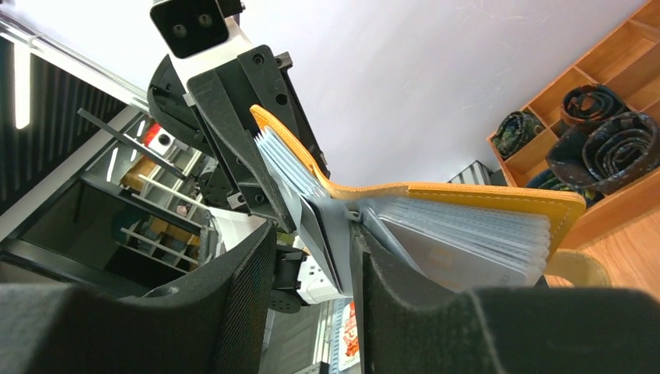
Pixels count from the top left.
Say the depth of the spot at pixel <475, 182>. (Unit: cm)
About 67.5 centimeters.

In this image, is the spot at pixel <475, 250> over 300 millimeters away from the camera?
no

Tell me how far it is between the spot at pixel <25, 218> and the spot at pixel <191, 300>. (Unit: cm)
Looks like 438.7 centimeters.

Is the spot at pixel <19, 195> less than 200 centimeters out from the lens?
no

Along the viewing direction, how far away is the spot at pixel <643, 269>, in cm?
Looks like 36.9 centimeters.

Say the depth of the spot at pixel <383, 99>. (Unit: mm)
Maybe 638 millimeters.

